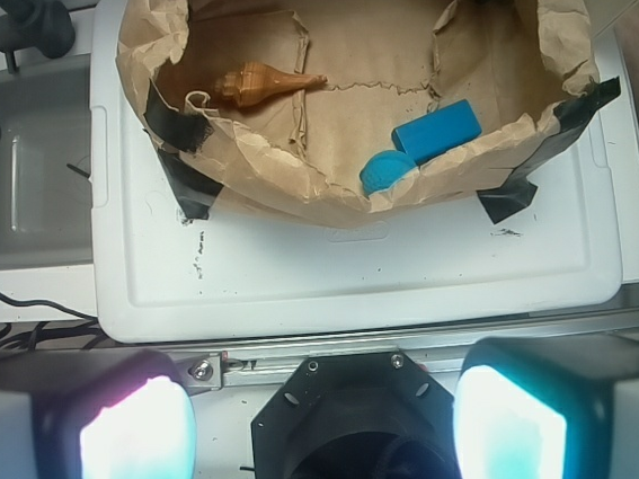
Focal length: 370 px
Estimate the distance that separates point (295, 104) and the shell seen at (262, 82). 3.1 centimeters
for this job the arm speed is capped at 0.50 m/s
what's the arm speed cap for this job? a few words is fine 0.50 m/s
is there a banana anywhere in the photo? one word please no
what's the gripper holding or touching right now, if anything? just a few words nothing, it's empty
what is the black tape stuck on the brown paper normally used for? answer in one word sticking
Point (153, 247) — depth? 28.3 centimeters
